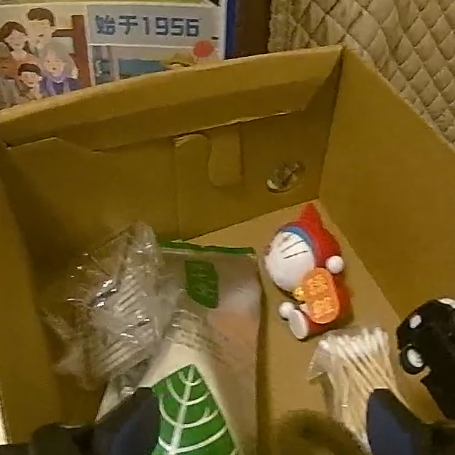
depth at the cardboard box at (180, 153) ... 31 centimetres.
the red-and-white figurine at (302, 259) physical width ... 4 centimetres.
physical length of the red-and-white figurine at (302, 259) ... 7 centimetres.
